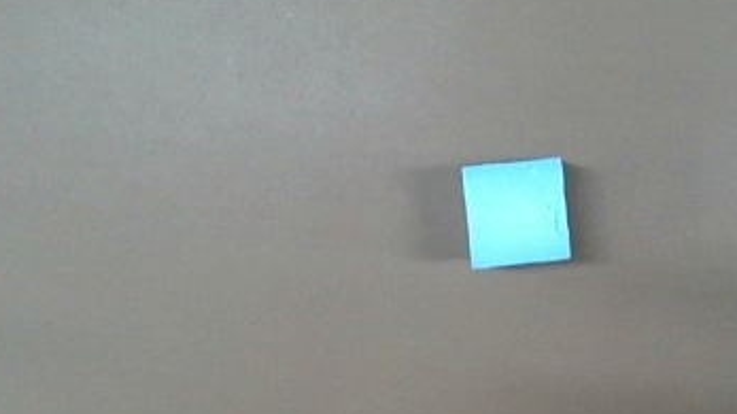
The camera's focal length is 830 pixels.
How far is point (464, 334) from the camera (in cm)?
55.9
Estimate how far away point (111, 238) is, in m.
0.560
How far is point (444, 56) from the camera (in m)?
0.530
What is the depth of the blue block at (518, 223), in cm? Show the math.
Physical size ~ 6.1 cm
Opposite edges: (512, 161), (522, 265)
Size in the image = sqrt((522 - 512)**2 + (265 - 161)**2) = 104 px
Depth = focal length * physical size / size in the image = 830 * 6.1 / 104 = 48.7 cm
